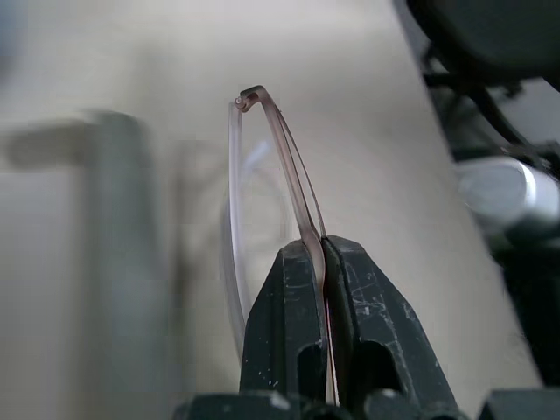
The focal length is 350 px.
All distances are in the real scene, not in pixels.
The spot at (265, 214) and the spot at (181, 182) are 4cm apart.
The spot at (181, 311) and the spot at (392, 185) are 12cm apart.
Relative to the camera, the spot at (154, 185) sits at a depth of 16cm.
